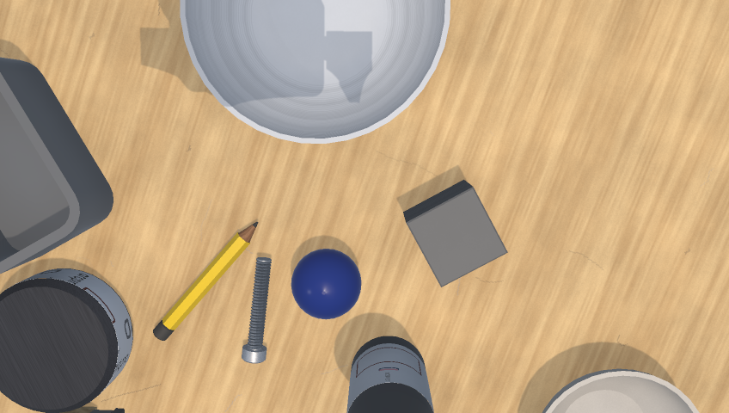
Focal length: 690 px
What's the distance to the cube at (454, 232) from the camera position?
Answer:
39.0 cm
Guess how far the bowl at (315, 61) is from the lens.
Answer:
41.7 cm
What is the distance between the ball at (326, 284) and the bowl at (315, 61), measured point to point?
Answer:
13.5 cm
Compute the depth of the bolt at (258, 314) in camera coordinates.
Answer:
43.1 cm
What's the camera's distance to the bin at (29, 176)?
Answer:
43.1 cm
What is the depth value of the pencil at (204, 283)?
Answer:
43.1 cm
What's the range from the camera to the ball at (326, 284)?
Answer:
39.7 cm
